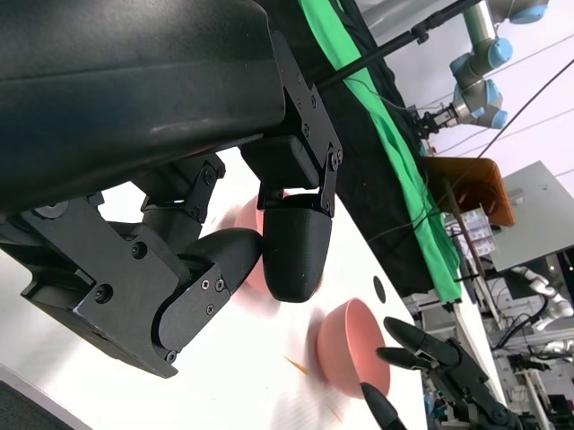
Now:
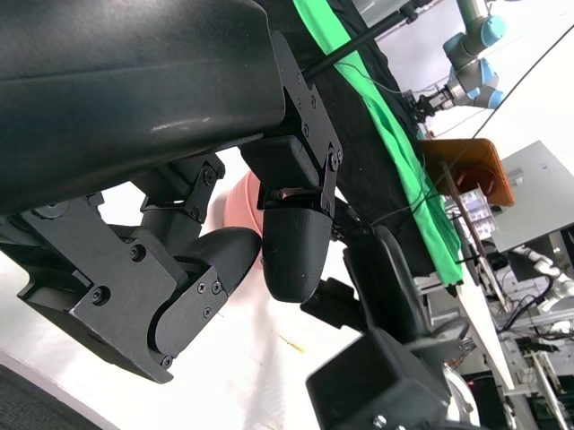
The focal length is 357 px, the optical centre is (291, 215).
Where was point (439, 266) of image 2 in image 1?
[437, 283]
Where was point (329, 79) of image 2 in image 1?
[337, 94]
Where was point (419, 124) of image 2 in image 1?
[422, 140]
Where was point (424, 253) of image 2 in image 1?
[424, 270]
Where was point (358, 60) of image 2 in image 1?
[366, 76]
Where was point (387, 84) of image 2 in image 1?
[393, 100]
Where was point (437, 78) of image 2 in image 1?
[441, 95]
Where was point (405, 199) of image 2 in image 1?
[407, 215]
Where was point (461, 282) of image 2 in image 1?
[459, 300]
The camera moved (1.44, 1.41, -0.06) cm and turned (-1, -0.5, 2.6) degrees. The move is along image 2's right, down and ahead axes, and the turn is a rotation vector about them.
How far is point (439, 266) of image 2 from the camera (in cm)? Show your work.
Same point in image 1: (437, 283)
Lens distortion: small
With the camera's turn undone = (437, 283) rotated by (1, 0.5, -2.6) degrees = (443, 270)
Disparity in x = 443 - 439 = 4 px, too small to triangulate
Depth: about 106.6 cm
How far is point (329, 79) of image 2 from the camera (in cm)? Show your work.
Same point in image 1: (337, 94)
Lens distortion: small
With the camera's turn undone = (337, 94) rotated by (1, 0.5, -2.6) degrees = (335, 85)
Disparity in x = 335 - 329 = 6 px, too small to triangulate
Depth: about 86.5 cm
